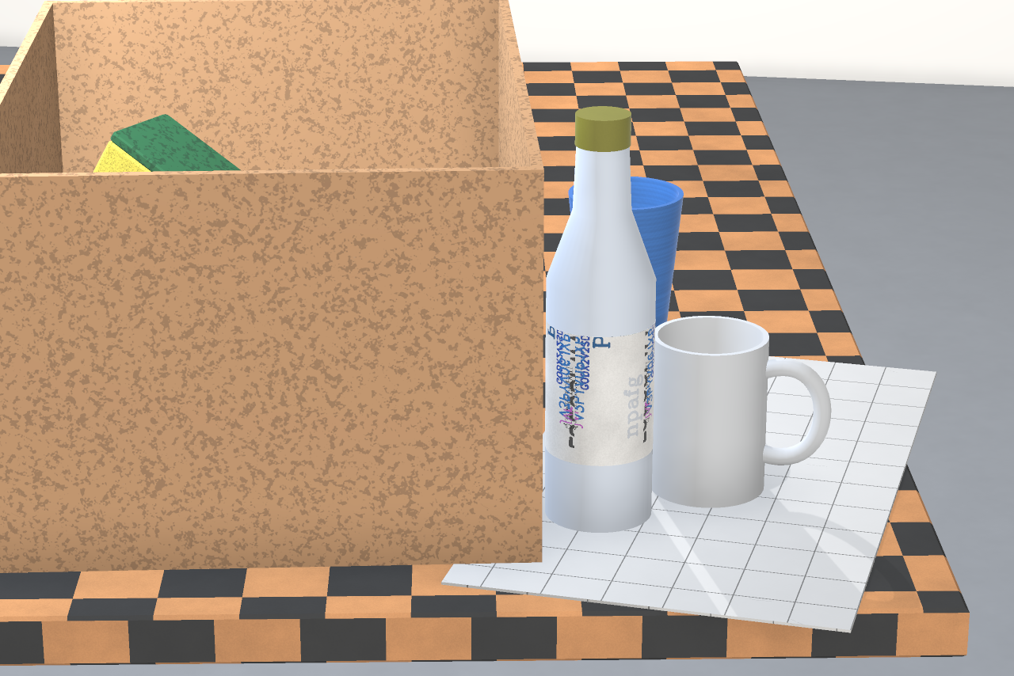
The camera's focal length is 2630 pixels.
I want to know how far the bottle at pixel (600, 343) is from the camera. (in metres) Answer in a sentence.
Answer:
The bottle at pixel (600, 343) appears at a camera distance of 1.41 m.
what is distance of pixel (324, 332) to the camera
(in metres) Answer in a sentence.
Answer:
The camera depth at pixel (324, 332) is 1.36 m.
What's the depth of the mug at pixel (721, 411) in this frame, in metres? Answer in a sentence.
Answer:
The mug at pixel (721, 411) sits 1.46 m from the camera.
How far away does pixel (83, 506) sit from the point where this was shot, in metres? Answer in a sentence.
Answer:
Looking through the camera, pixel (83, 506) is about 1.39 m away.
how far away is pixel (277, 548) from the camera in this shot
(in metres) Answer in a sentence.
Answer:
From the lens, pixel (277, 548) is about 1.41 m away.
